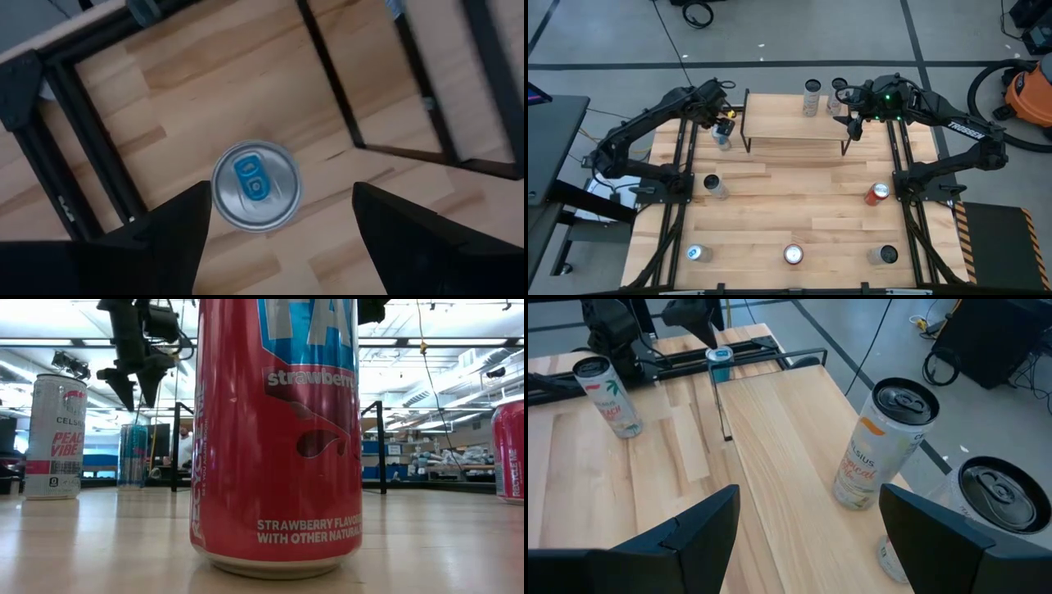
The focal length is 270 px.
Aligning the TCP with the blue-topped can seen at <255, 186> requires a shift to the left.
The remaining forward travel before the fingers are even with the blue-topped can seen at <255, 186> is 3.5 centimeters.
